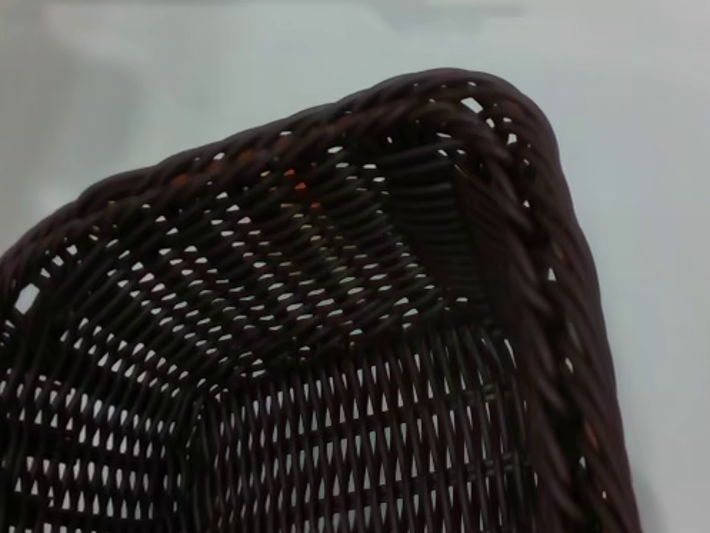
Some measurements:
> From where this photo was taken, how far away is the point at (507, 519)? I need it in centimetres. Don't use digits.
Thirty-three centimetres.
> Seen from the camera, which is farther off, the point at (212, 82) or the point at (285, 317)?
The point at (212, 82).
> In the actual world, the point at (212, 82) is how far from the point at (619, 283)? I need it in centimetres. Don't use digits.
Twenty-six centimetres.
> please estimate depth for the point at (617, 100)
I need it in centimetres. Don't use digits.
Forty-eight centimetres.
